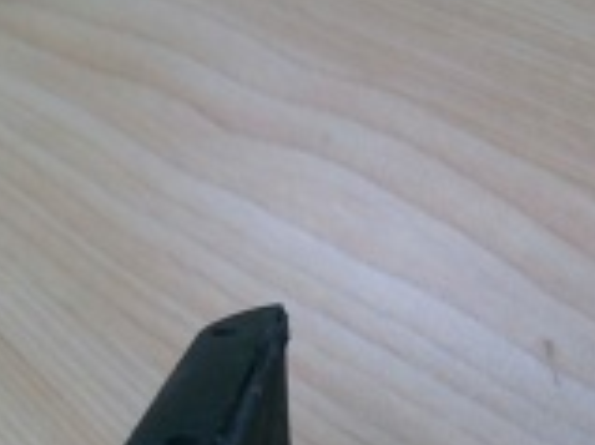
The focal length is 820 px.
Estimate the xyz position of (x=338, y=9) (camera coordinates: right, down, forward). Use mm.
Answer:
(12, -57, 226)

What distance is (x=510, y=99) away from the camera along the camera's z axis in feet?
0.633

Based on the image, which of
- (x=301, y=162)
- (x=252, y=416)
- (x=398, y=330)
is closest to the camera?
(x=252, y=416)

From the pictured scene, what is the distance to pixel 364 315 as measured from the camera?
162 mm

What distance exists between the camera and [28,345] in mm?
173

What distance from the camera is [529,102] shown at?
0.191 meters

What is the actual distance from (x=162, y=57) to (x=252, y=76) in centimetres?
2.7

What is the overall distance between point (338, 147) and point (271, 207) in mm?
22

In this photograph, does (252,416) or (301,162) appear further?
(301,162)

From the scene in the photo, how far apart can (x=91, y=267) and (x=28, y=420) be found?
1.45 inches

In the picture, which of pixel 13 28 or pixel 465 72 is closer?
pixel 465 72

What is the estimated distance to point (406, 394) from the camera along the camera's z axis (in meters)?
0.149

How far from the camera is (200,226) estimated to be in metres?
0.186

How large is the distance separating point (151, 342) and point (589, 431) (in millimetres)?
88

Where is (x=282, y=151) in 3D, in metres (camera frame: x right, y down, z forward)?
(-0.003, -0.016, 0.195)

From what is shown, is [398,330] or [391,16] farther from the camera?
[391,16]

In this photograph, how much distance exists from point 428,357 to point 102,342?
67mm

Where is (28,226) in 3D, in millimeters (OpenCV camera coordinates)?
(-60, 1, 195)

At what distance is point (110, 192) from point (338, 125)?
0.055m

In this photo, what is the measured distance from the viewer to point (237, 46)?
22.4 cm

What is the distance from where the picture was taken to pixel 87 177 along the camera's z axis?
0.663 ft

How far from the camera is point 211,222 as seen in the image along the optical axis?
0.609ft

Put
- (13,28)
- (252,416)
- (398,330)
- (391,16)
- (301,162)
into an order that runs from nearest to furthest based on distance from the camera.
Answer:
1. (252,416)
2. (398,330)
3. (301,162)
4. (391,16)
5. (13,28)
